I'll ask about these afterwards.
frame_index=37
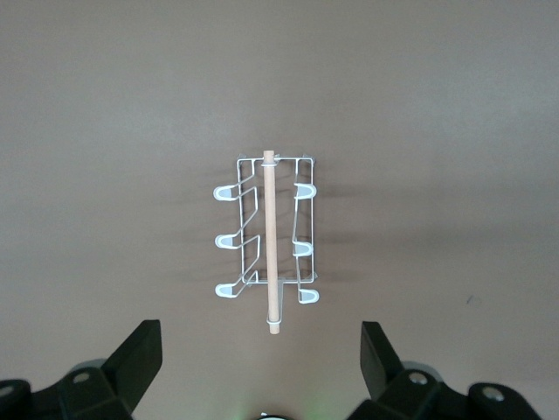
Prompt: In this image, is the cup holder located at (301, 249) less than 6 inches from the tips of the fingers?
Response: nope

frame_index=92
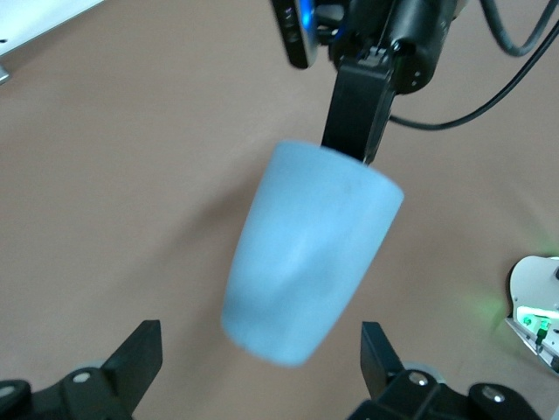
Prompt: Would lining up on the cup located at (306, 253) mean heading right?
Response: yep

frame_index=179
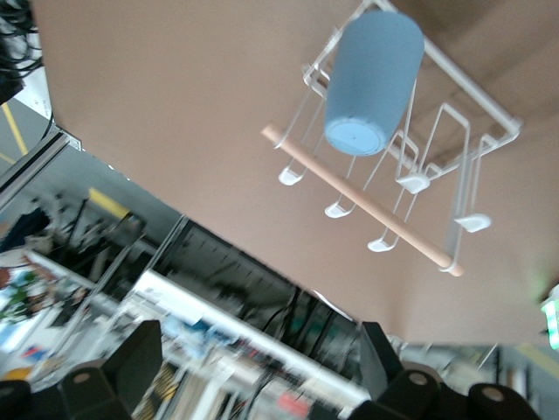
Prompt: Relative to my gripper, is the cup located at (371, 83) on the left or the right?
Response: right

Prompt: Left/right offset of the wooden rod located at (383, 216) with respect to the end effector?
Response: 4.2 inches to the right

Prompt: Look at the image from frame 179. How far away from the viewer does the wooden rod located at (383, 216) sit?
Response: about 12.8 inches

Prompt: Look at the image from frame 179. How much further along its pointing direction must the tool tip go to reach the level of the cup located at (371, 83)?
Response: about 4.5 inches

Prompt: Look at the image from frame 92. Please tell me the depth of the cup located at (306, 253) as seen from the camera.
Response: about 9.8 inches

